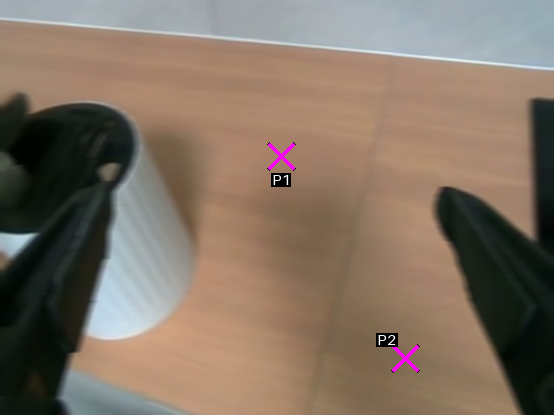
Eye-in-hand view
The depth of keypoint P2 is 41.1 centimeters.
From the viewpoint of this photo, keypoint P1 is 58.8 centimeters away.
